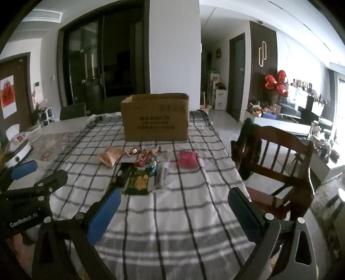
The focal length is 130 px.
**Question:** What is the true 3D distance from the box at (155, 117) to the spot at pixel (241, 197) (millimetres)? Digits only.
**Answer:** 391

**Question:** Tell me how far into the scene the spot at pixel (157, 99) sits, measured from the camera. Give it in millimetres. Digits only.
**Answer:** 533

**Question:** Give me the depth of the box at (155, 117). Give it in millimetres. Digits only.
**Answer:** 433

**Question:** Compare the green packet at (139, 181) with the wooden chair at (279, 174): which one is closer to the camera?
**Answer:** green packet

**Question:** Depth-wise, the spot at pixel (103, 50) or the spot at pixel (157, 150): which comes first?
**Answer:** spot at pixel (157, 150)

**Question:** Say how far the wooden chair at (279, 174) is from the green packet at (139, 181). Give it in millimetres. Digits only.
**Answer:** 571

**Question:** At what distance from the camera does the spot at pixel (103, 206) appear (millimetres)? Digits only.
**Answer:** 76

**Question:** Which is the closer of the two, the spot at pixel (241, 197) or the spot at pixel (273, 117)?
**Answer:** spot at pixel (241, 197)

